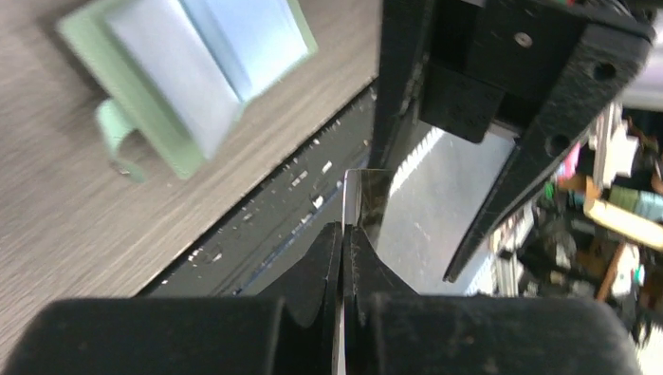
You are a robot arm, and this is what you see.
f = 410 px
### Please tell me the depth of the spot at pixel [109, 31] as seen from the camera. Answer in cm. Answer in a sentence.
Looking through the camera, the spot at pixel [109, 31] is about 20.2 cm away.

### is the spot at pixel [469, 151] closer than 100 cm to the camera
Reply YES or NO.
YES

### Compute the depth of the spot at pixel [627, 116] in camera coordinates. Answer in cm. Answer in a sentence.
The estimated depth of the spot at pixel [627, 116] from the camera is 135.8 cm.

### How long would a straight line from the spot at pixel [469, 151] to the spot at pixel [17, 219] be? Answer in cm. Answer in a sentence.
The spot at pixel [17, 219] lies at a distance from the spot at pixel [469, 151] of about 53.2 cm.

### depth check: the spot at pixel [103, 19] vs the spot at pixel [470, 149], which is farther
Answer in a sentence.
Of the spot at pixel [103, 19] and the spot at pixel [470, 149], the one sitting further away is the spot at pixel [470, 149].

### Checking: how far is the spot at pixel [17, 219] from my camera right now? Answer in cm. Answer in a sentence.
The spot at pixel [17, 219] sits 22.4 cm from the camera.

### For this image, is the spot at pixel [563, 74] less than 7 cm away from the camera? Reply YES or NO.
NO

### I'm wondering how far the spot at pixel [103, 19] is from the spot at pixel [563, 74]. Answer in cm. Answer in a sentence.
The estimated distance from the spot at pixel [103, 19] to the spot at pixel [563, 74] is 20.7 cm.

